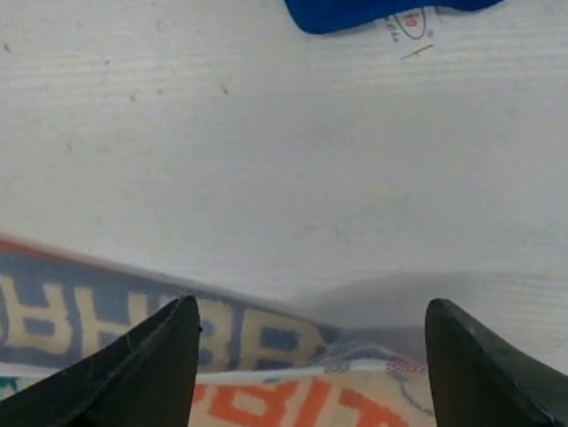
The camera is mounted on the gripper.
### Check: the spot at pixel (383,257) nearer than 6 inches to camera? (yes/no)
No

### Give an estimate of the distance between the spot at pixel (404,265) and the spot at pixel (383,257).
0.4 inches

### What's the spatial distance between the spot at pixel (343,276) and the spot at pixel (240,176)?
2.6 inches

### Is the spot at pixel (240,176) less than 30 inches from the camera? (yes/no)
Yes

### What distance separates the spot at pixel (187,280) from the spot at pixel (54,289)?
2.7 inches

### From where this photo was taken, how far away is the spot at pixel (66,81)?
12.1 inches

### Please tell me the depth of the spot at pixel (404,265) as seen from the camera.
11.3 inches

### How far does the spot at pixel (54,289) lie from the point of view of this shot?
12.8 inches

